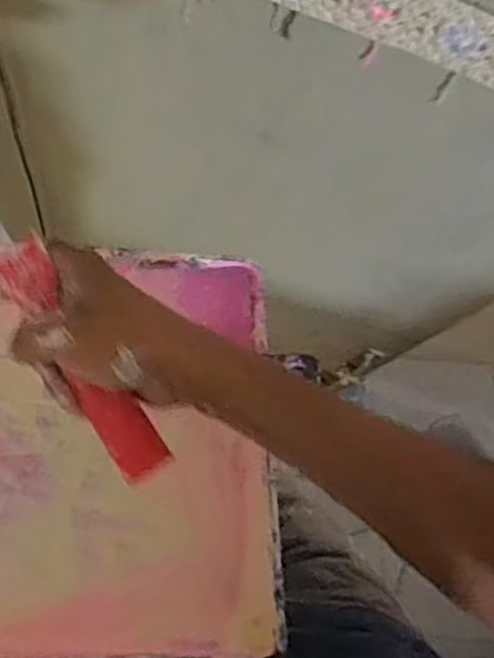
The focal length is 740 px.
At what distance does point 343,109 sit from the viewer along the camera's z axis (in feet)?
2.58

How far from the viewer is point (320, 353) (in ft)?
4.71

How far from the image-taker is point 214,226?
1.06m

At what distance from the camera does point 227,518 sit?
545 millimetres

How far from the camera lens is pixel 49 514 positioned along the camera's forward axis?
0.53 meters

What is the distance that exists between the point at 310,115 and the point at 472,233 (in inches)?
9.36

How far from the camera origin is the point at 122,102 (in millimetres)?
909

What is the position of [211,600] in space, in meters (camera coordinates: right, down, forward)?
(-0.029, 0.181, 0.534)

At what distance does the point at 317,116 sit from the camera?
31.70 inches

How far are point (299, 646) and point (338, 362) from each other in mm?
923

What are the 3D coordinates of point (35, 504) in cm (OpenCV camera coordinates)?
(-15.2, 12.3, 52.7)

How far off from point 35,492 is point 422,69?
0.50 meters

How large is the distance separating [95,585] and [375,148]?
1.788 ft

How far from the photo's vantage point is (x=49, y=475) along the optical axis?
53.2 centimetres

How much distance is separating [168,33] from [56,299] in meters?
0.46

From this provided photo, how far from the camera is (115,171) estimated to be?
1065 mm

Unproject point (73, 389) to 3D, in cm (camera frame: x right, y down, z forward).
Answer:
(-9.1, 3.0, 37.9)

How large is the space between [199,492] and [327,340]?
89.7cm
